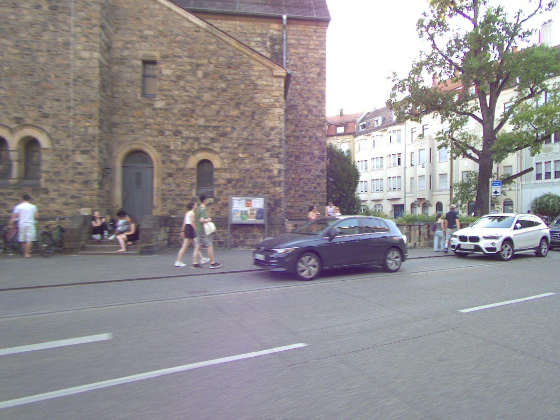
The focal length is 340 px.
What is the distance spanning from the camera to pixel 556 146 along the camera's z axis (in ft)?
113

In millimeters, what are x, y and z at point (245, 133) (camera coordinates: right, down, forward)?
(-1329, -2880, 13661)

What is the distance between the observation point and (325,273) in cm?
837

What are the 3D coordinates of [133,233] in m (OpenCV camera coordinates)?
(-4.86, 0.75, 11.65)

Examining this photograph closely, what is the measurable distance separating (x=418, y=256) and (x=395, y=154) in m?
44.8

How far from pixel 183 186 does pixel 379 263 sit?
26.6ft

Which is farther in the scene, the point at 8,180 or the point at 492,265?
the point at 8,180

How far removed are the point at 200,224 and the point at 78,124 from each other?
677 centimetres

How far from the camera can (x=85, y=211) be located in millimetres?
12218

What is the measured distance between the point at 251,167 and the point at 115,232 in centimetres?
533

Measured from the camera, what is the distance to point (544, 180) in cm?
3512

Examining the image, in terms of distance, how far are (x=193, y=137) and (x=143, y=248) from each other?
4.64 metres

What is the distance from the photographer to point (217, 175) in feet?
44.5

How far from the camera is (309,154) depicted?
16999 millimetres

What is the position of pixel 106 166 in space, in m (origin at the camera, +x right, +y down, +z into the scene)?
(-6.41, -1.56, 13.05)

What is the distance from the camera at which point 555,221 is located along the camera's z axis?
50.3ft

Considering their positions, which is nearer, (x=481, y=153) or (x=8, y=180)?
(x=8, y=180)

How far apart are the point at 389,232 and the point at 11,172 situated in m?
12.6

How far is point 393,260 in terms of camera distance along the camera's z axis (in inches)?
359

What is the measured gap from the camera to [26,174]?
12540 millimetres

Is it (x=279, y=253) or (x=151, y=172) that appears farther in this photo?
(x=151, y=172)

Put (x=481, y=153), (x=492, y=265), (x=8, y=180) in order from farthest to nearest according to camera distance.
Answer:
(x=481, y=153) → (x=8, y=180) → (x=492, y=265)

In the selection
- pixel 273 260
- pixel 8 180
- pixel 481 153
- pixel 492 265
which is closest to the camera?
pixel 273 260
